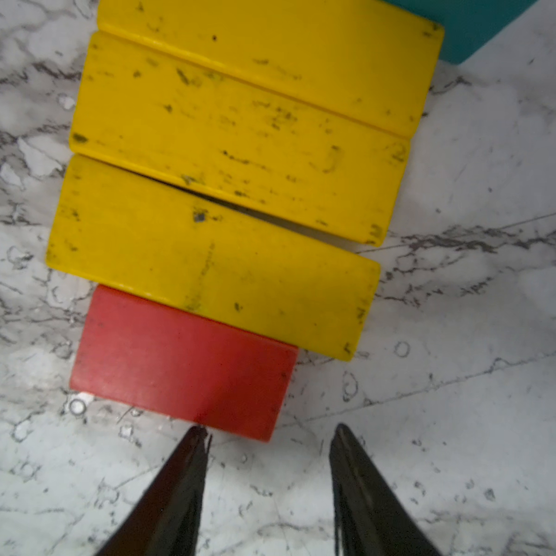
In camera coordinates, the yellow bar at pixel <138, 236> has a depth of 3.3 inches.
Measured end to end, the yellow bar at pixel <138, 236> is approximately 3.5 inches.
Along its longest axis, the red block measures 2.3 inches.
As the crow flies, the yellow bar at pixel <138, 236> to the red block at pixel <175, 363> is 1.4 inches.
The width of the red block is 1.1 inches.
